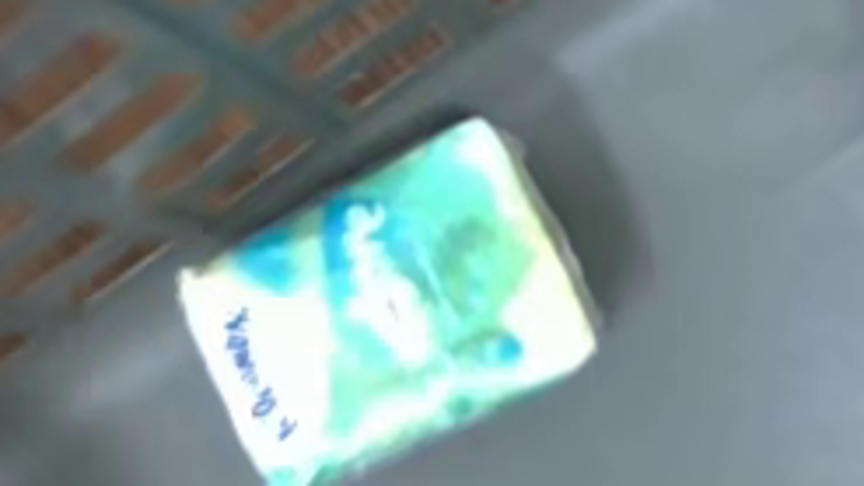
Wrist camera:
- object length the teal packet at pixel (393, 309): 76mm.
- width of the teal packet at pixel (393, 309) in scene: 52mm.
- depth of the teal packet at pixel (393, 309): 224mm.
